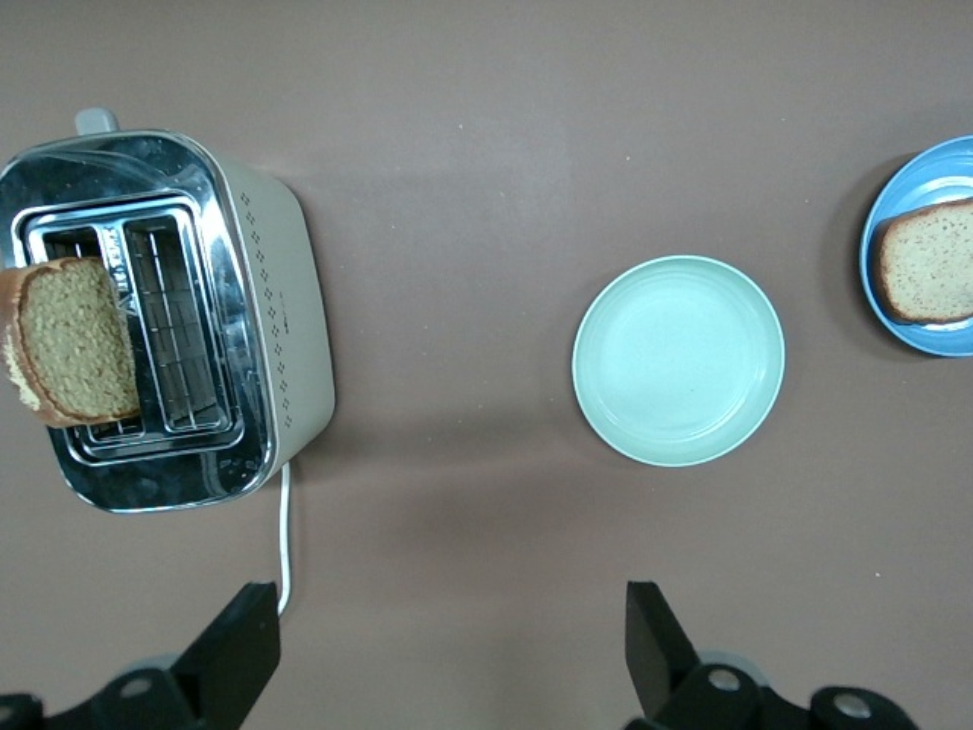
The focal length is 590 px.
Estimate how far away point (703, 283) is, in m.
0.550
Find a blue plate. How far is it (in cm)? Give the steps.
Position in the image: (677, 365)
Opposite edges: (573, 361), (783, 361)
Size in the image = 783 - 573 = 210 px
Real size ≈ 19.7 cm
Depth = focal length * real size / size in the image = 590 * 19.7 / 210 = 55.3 cm
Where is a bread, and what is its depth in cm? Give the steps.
Position in the image: (69, 364)
Opposite edges: (48, 264), (80, 423)
Size in the image = sqrt((80 - 48)^2 + (423 - 264)^2) = 162 px
Real size ≈ 9.9 cm
Depth = focal length * real size / size in the image = 590 * 9.9 / 162 = 36.1 cm
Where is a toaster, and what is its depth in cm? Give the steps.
Position in the image: (198, 234)
Opposite edges: (124, 131), (223, 498)
Size in the image = sqrt((223 - 124)^2 + (498 - 131)^2) = 380 px
Real size ≈ 24.4 cm
Depth = focal length * real size / size in the image = 590 * 24.4 / 380 = 37.9 cm
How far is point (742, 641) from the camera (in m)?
0.615
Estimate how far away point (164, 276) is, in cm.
41.7
